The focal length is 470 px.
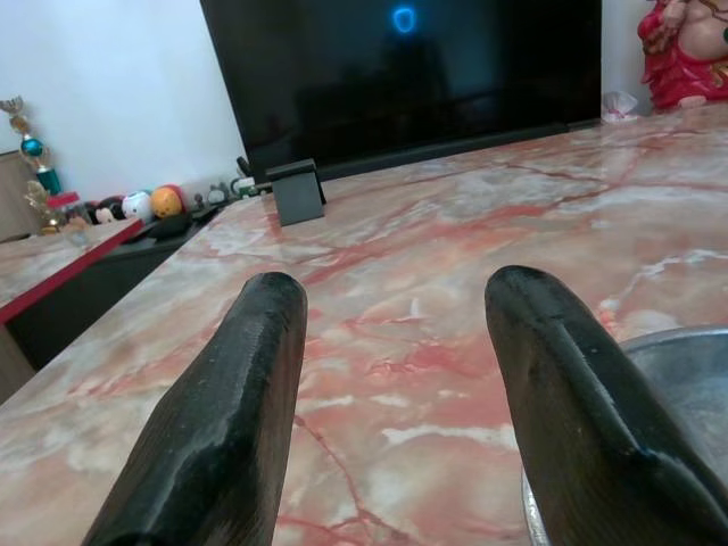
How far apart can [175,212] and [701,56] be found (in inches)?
63.22

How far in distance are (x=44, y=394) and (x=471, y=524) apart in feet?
1.16

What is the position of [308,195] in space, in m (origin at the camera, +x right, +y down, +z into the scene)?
(-0.083, -0.110, 0.654)

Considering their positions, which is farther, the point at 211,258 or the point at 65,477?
the point at 211,258

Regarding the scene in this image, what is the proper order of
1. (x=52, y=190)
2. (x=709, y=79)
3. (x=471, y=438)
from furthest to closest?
(x=52, y=190), (x=709, y=79), (x=471, y=438)

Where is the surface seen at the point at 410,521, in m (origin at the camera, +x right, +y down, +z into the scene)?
(0.018, 0.106, 0.198)

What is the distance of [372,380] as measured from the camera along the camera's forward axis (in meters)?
0.29

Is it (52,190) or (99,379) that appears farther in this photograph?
(52,190)

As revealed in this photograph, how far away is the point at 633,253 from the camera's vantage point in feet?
1.20

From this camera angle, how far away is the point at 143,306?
0.50 metres

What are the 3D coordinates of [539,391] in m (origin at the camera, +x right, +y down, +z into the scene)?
(0.028, 0.020, 0.076)

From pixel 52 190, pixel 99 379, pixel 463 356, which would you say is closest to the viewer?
pixel 463 356

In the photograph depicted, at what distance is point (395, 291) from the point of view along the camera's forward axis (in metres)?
0.39

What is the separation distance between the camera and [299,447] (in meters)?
0.25

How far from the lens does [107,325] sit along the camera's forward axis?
47.1 centimetres

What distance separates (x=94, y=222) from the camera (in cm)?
159.3

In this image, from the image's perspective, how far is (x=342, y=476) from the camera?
22.8 cm

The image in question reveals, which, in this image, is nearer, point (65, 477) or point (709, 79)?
point (65, 477)

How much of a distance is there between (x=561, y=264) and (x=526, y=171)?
0.30 metres

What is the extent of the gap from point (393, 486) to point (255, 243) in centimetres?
44.7

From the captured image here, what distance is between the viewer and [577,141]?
0.73m

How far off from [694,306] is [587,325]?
0.27 metres

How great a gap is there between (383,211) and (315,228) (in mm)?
94
